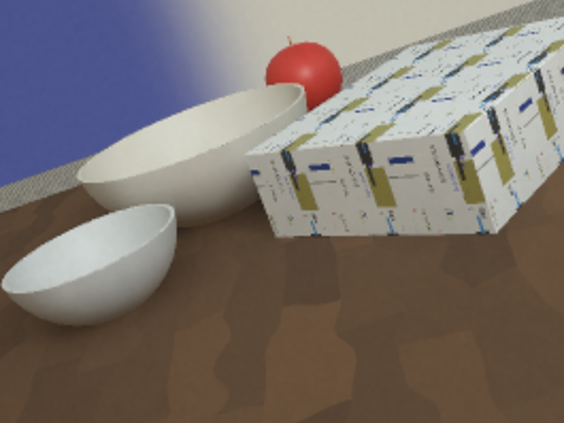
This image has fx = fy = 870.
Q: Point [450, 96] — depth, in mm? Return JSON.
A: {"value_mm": 520}
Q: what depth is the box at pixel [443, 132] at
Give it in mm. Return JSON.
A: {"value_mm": 459}
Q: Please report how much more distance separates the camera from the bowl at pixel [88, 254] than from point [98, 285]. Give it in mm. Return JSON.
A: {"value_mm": 101}
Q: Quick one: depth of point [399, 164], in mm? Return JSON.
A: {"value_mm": 489}
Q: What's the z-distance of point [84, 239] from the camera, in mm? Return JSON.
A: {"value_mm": 619}
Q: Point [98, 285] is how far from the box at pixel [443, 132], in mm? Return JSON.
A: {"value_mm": 220}
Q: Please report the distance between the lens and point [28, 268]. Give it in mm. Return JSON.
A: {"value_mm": 591}
